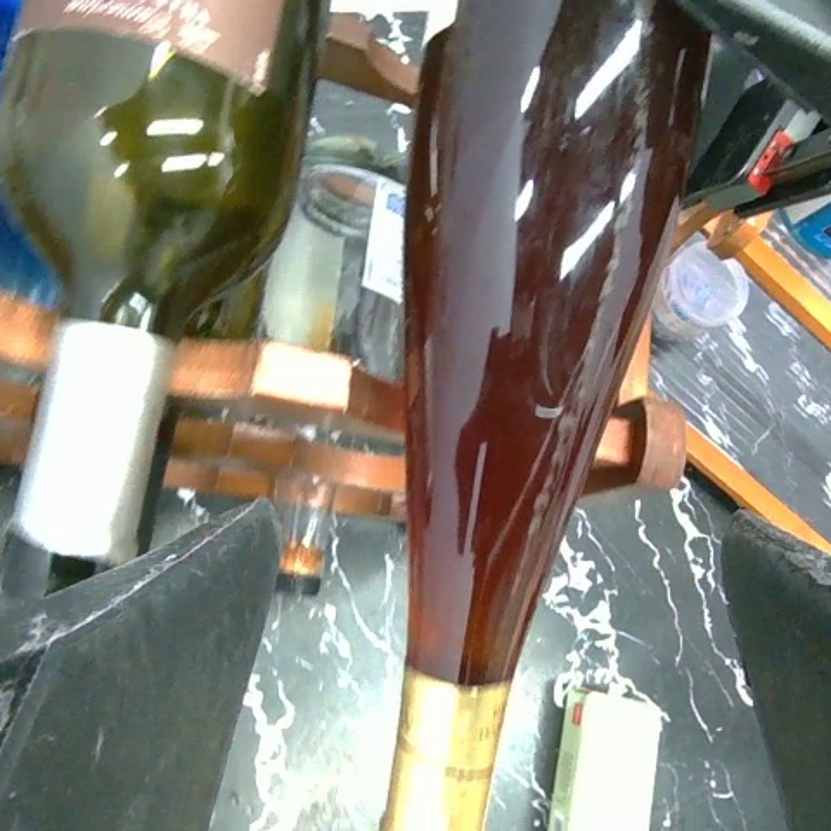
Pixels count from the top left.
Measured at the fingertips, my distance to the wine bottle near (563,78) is 9.8 centimeters.
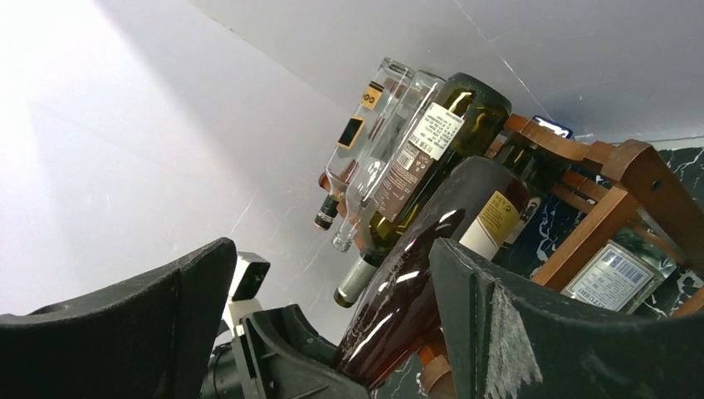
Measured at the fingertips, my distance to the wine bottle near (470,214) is 16.2 centimeters.
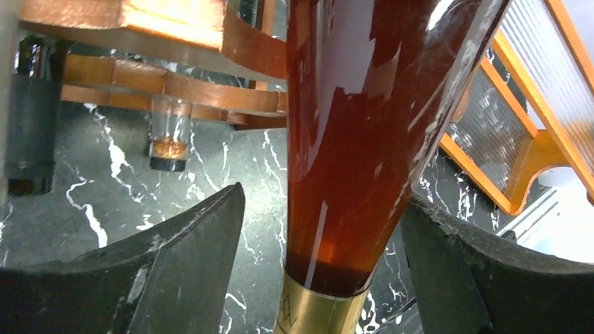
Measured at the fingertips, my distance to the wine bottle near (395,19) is 8.8 centimeters.
